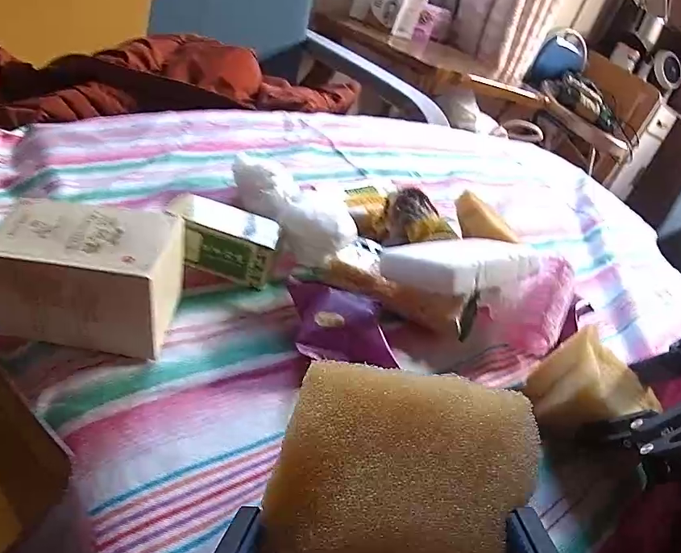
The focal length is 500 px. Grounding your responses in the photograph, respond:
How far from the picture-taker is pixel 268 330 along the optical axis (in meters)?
0.263

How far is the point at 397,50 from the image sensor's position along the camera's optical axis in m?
1.112

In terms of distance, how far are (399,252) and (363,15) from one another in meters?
1.346

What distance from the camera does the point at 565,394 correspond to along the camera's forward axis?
24.8 centimetres

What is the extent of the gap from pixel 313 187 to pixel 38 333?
26.8 centimetres

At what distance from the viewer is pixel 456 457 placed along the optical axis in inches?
4.41

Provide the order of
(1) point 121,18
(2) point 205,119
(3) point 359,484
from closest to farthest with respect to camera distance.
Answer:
(3) point 359,484 → (2) point 205,119 → (1) point 121,18

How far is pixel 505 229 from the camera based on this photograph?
1.150 ft

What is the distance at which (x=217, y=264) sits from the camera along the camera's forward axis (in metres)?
0.285

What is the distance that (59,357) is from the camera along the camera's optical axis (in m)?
0.208

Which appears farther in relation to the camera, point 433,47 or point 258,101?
point 433,47

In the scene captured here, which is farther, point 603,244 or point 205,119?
point 603,244

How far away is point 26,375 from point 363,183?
1.115 feet

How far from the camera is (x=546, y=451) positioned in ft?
0.809

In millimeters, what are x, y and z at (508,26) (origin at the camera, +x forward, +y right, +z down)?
(1462, 530, -876)

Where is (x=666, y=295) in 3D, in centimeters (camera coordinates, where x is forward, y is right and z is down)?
(51.4, 39.4, 0.5)

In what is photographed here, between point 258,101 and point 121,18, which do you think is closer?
point 258,101

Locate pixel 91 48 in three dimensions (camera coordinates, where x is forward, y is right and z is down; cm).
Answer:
(80.4, -47.9, -46.4)

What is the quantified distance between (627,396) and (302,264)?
0.205 m

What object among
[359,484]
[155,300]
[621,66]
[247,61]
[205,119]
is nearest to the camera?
[359,484]

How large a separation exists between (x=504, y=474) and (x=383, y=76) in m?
0.941

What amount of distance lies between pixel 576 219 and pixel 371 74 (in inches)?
20.84

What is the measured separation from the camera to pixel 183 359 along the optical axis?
231mm
